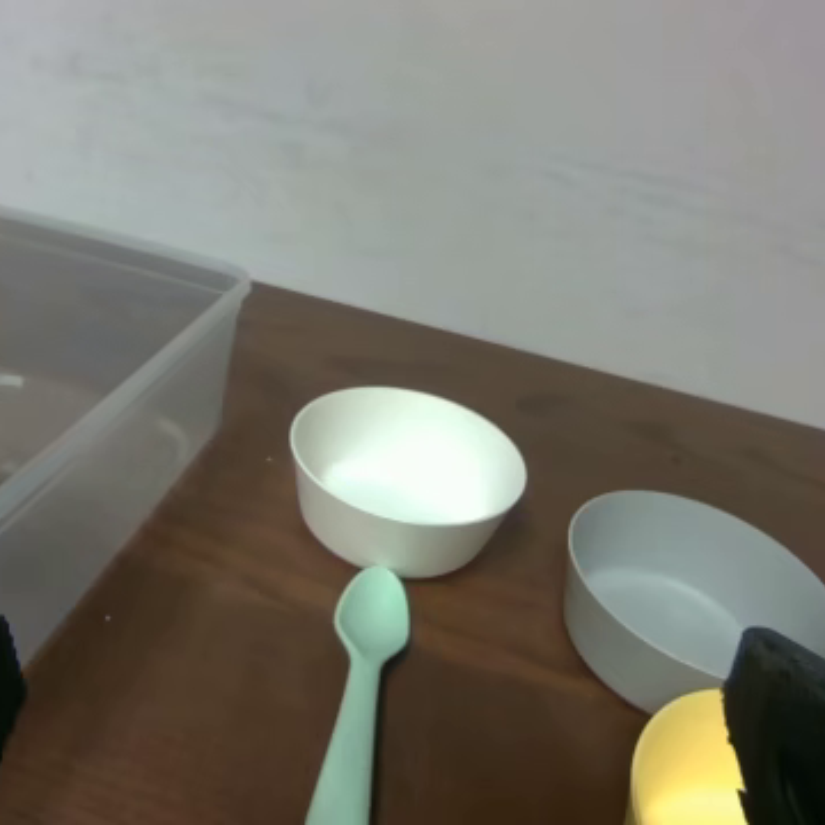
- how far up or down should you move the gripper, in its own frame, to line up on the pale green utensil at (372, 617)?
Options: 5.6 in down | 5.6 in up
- 5.6 in down
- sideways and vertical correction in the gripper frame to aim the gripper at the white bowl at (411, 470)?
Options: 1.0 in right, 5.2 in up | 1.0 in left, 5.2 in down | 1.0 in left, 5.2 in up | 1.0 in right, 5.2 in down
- 1.0 in right, 5.2 in down
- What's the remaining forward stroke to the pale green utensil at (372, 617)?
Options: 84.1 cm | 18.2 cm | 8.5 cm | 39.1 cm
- 18.2 cm
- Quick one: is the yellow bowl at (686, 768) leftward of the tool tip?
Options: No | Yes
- No
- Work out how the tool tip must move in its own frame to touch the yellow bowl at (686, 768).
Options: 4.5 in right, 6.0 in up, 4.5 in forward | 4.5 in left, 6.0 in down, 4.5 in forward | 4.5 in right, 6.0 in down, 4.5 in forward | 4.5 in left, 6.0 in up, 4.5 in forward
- 4.5 in right, 6.0 in down, 4.5 in forward
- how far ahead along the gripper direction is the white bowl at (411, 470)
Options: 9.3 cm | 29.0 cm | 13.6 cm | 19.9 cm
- 29.0 cm
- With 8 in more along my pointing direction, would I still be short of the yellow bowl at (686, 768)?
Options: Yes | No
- No
